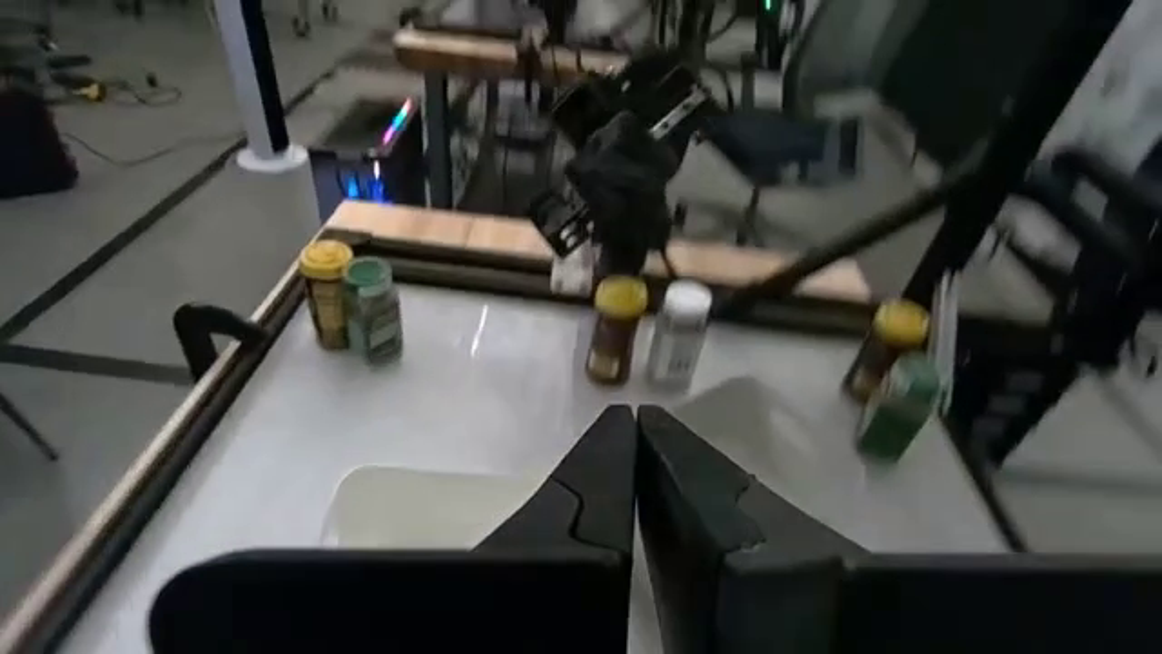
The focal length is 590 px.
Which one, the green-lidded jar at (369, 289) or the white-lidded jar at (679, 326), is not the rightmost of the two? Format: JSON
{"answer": "the green-lidded jar"}

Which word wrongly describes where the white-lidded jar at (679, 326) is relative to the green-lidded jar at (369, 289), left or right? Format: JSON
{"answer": "left"}

